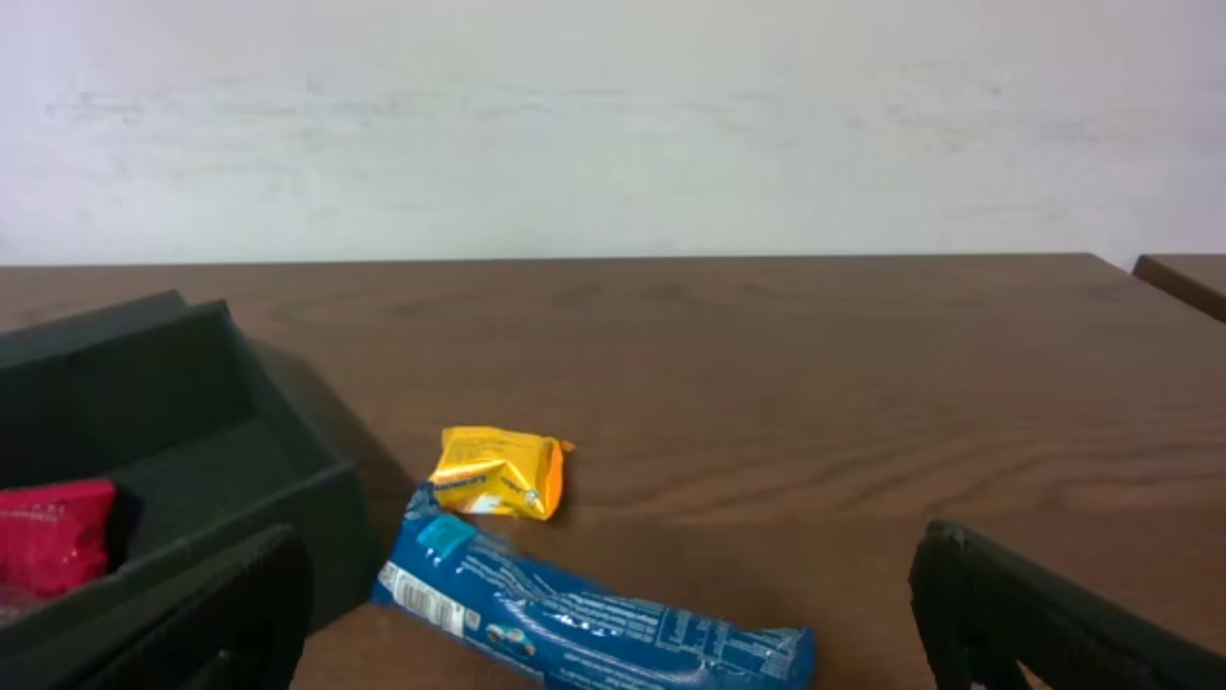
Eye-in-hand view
Not the length, the width: how wide is the yellow packet at (495,478)? No need to be exact.
approx. 0.04m
Please, the length of the yellow packet at (495,478)? No need to be exact.
approx. 0.06m
Seen from the camera, which is farther off, the blue packet at (585,639) or the yellow packet at (495,478)?
the yellow packet
